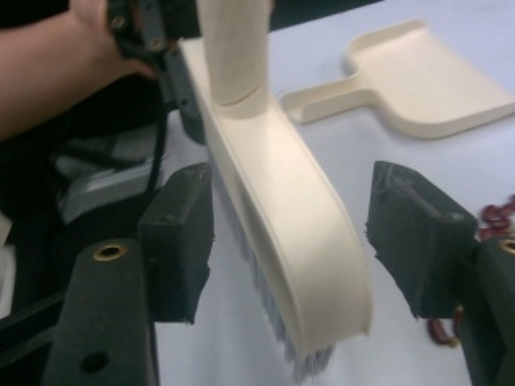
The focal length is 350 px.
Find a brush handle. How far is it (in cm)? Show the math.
Pixel: (232, 20)
Edges: (206, 55), (266, 55)
Span in pixels = 266 - 206 = 60 px
Physical span ≈ 1.9 cm
Distance = focal length · physical span / span in pixels = 350 · 1.9 / 60 = 11.1 cm
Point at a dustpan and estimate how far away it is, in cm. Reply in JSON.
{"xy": [436, 98], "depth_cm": 31.7}
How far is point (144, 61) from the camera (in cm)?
16.7
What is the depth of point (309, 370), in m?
0.19
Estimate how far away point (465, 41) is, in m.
0.37
